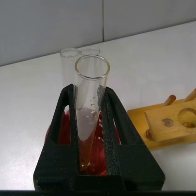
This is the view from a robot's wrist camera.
Prompt: Give the depth of the point at column 31, row 110 relative to the camera. Tell me briefly.
Response: Looks like 30.7 cm.

Prompt: How long would a straight line from the point at column 52, row 179 to the point at column 55, row 30 be? Tell me briefly.
Response: Just about 29.4 cm.

Prompt: The point at column 55, row 30 — depth? Answer in a sentence.
Response: Its depth is about 30.9 cm.

Prompt: delta depth the point at column 184, row 25 vs the point at column 136, row 138? Tell me briefly.
Response: 28.2 cm, approximately.

Prompt: Which is the far one, the point at column 18, row 45 or the point at column 52, row 179? Tell me briefly.
Response: Probably the point at column 18, row 45.

Prompt: please estimate depth for the point at column 35, row 81
Tell me briefly.
Response: Maybe 33.2 cm.

